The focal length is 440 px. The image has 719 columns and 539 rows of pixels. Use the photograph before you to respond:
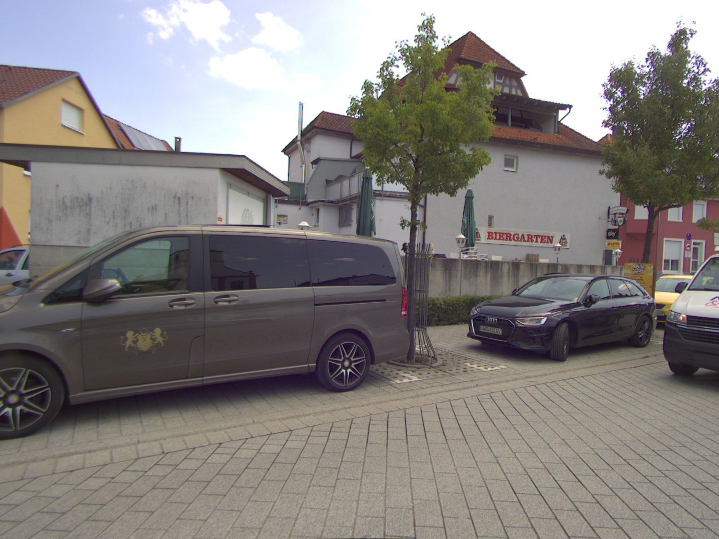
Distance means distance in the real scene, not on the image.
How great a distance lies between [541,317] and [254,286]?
484 cm

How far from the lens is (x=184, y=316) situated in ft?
14.6

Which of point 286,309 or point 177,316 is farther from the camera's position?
point 286,309

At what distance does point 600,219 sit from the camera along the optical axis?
78.0 feet

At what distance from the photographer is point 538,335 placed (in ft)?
23.6

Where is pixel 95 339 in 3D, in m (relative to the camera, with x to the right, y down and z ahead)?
(-2.42, 0.61, 4.11)

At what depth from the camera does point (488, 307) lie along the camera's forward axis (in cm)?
780

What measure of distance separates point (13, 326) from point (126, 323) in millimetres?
832

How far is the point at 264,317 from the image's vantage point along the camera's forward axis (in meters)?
4.87

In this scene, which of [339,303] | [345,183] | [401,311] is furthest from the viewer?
[345,183]

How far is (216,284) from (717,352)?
22.0 feet

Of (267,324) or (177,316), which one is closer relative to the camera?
(177,316)

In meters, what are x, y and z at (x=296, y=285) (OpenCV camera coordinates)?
(-0.71, 0.18, 4.98)

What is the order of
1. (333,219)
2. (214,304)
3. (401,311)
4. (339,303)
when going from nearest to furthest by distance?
(214,304) → (339,303) → (401,311) → (333,219)

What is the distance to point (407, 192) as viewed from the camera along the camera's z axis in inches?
270

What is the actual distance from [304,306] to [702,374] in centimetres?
603

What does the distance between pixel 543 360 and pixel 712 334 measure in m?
2.35

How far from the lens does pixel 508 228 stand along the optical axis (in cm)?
2212

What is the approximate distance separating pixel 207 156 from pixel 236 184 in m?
1.39

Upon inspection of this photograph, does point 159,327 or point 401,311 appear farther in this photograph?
point 401,311

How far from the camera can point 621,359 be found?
300 inches

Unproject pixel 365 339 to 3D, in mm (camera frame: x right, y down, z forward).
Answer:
(68, 849, 5567)

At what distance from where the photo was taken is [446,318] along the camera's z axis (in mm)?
11510
